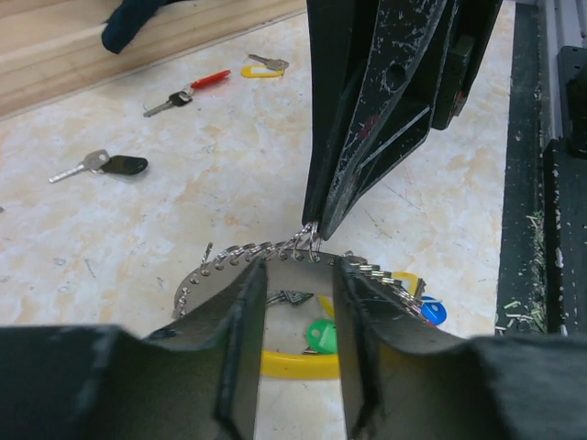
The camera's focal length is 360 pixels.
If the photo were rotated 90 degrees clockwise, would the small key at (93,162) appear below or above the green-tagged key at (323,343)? above
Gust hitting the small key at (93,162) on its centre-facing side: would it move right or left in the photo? left
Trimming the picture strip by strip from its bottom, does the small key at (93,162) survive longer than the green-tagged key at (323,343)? yes
